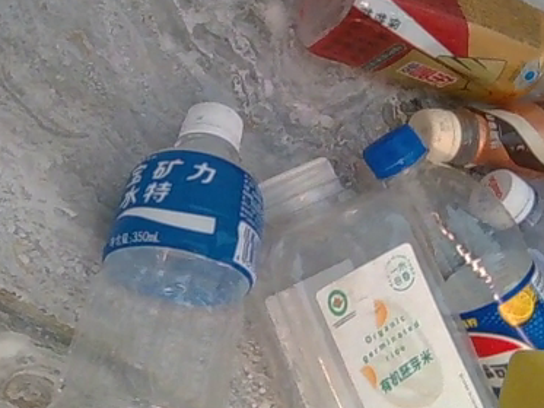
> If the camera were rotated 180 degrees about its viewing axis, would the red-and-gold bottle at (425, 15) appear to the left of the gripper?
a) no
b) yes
b) yes
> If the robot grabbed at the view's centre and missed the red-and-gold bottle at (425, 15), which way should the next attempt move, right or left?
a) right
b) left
a) right
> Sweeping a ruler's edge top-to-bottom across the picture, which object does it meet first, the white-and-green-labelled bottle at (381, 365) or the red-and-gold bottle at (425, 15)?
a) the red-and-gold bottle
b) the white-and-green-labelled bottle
a) the red-and-gold bottle
